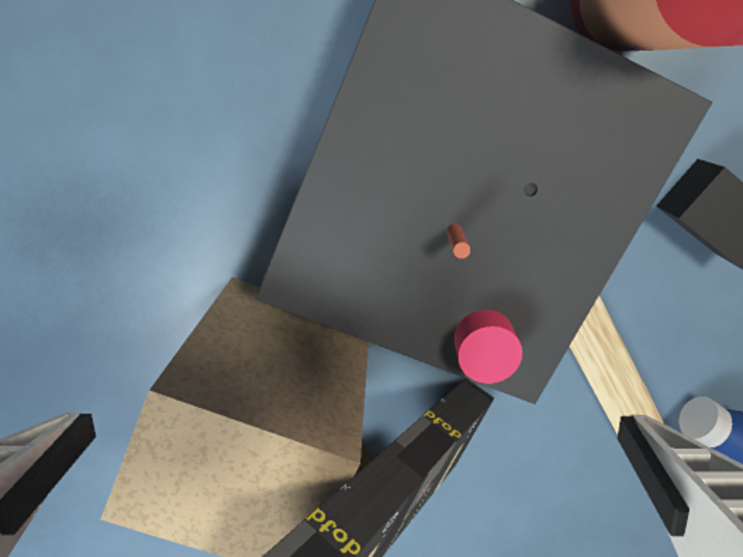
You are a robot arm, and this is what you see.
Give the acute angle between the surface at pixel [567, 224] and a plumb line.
approximately 90°
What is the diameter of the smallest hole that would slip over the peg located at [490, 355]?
approximately 3 cm
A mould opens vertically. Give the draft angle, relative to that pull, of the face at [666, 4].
approximately 0°
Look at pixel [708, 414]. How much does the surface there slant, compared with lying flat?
approximately 90°
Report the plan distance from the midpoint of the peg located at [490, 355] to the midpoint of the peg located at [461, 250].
approximately 6 cm
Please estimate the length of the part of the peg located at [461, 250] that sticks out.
approximately 3 cm
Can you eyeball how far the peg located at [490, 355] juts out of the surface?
approximately 2 cm
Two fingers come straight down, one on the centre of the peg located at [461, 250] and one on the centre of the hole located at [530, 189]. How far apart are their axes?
approximately 4 cm
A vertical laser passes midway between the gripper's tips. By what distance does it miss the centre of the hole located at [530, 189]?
approximately 8 cm
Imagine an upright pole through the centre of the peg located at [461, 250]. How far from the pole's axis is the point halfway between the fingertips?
approximately 4 cm
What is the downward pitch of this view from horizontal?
approximately 68°
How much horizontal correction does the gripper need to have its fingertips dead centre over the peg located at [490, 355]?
approximately 9 cm
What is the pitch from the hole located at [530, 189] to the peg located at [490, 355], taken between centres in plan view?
approximately 8 cm
